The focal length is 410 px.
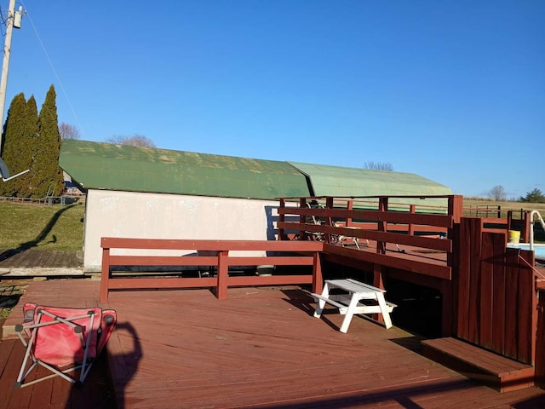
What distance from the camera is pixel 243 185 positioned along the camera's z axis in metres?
10.0

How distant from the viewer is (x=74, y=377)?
4.15 metres

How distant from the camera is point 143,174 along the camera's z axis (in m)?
9.03

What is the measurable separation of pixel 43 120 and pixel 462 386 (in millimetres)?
27782

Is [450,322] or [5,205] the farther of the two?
[5,205]

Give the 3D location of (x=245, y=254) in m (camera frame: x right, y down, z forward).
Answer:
(-0.63, 1.17, 9.66)

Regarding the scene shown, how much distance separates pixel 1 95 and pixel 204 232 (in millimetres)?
5335

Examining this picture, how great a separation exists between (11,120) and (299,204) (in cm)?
2244

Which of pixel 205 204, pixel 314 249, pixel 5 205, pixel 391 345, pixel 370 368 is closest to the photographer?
pixel 370 368

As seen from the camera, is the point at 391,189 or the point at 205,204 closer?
the point at 205,204

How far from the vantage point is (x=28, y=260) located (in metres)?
9.05

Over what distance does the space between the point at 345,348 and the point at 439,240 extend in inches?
65.1

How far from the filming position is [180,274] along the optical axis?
32.2 feet

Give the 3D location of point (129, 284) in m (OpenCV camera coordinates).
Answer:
(-2.26, 1.25, 6.47)

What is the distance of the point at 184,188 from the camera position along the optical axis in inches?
364

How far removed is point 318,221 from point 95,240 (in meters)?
4.70

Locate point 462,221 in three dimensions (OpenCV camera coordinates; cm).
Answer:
(207, 18, 446)

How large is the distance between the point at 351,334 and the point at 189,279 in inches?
115

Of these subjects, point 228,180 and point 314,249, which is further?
point 228,180

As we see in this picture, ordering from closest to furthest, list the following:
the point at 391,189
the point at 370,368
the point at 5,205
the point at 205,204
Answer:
the point at 370,368 < the point at 205,204 < the point at 391,189 < the point at 5,205

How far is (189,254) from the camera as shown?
9234 mm

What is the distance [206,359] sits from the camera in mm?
4164

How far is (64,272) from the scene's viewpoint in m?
8.16
